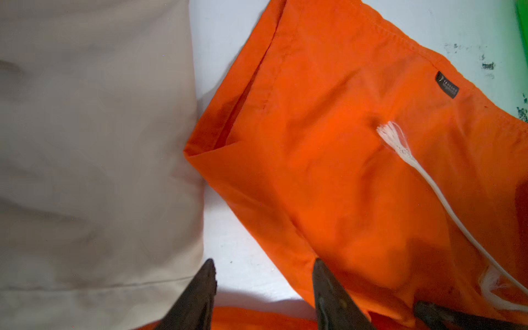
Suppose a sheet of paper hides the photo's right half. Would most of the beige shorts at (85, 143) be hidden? no
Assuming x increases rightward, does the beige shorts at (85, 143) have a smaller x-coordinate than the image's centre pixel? yes
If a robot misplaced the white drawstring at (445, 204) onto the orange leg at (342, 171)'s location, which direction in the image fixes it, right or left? right
